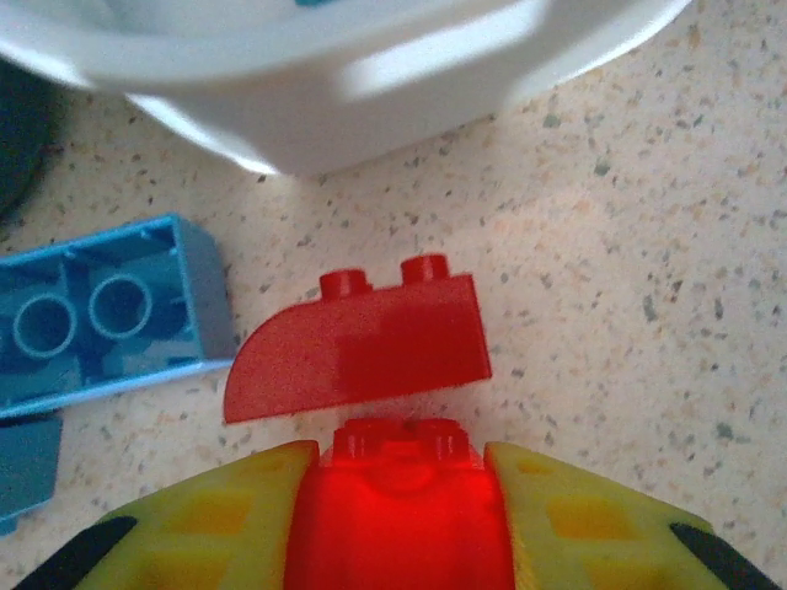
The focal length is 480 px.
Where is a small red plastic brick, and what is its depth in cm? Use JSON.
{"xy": [364, 343], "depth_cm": 8.4}
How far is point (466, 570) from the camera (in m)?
0.06
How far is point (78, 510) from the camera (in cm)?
11.2
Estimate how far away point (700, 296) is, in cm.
11.3
